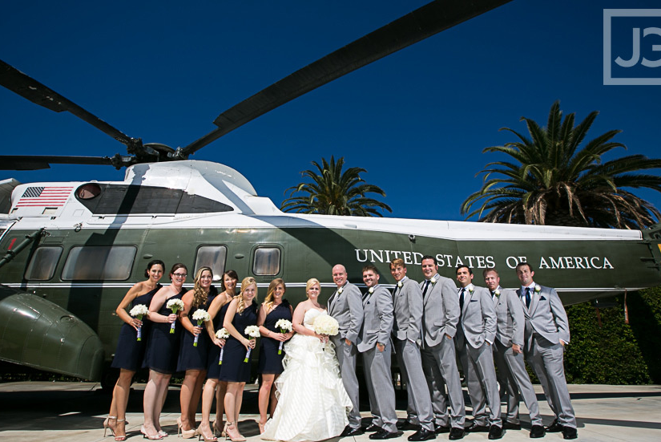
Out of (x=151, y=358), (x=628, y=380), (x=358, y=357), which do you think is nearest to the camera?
(x=151, y=358)

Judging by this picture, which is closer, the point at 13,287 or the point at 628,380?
the point at 13,287

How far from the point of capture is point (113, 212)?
8588 mm

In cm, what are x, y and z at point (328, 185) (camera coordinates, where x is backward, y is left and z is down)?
(-2913, 17, -234)

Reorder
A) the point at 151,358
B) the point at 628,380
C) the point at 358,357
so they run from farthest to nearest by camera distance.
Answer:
the point at 628,380 → the point at 358,357 → the point at 151,358

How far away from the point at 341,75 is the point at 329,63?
0.70ft

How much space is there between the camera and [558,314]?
5.79 m

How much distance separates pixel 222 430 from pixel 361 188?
23818mm

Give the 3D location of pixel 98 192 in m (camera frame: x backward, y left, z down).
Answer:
(-8.79, 4.62, -0.56)

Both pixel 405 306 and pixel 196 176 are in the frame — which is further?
pixel 196 176

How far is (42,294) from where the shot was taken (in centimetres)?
806

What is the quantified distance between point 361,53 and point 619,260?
6709mm

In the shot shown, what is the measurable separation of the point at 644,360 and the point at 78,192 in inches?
569

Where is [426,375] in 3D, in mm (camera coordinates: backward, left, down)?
(-6166, -1323, 2126)

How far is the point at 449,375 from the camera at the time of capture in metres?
5.63

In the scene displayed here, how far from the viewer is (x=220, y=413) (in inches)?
224

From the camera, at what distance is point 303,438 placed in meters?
5.18

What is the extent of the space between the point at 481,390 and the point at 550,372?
88 centimetres

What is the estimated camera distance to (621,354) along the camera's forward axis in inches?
472

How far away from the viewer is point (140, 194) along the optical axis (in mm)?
8736

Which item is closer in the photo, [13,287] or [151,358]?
[151,358]

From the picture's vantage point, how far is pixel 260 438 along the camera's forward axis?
5.43 metres

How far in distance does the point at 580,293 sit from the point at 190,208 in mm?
7555
